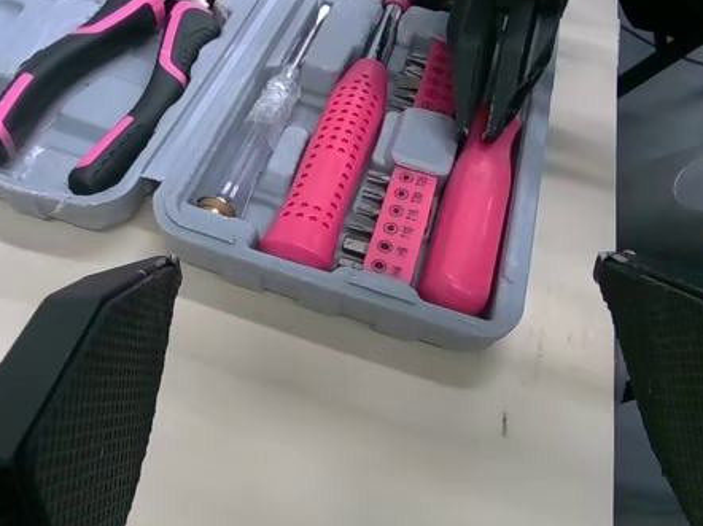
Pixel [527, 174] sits 226 millimetres from the camera.
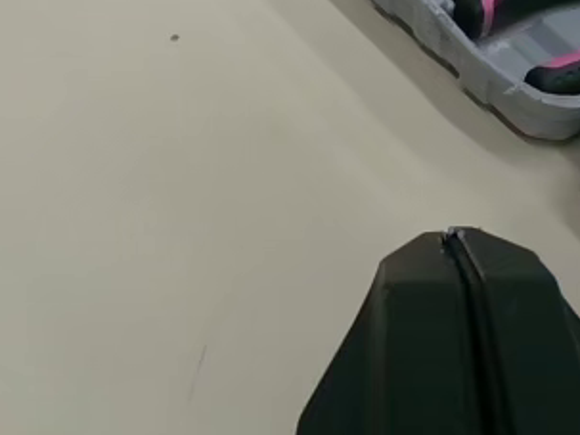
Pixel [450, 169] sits 216 millimetres from the camera.
